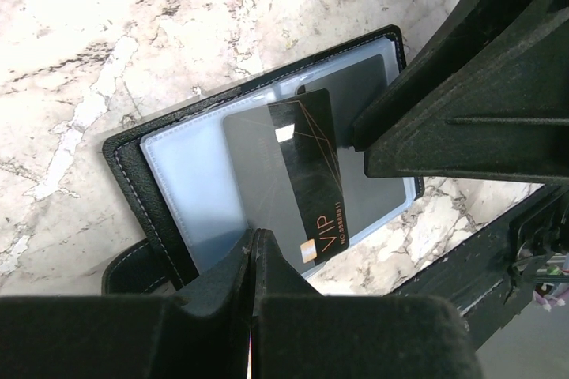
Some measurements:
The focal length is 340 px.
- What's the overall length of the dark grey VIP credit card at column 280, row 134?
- It measures roughly 8.1 cm.
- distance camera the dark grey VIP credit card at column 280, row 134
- Approximately 15.0 cm.
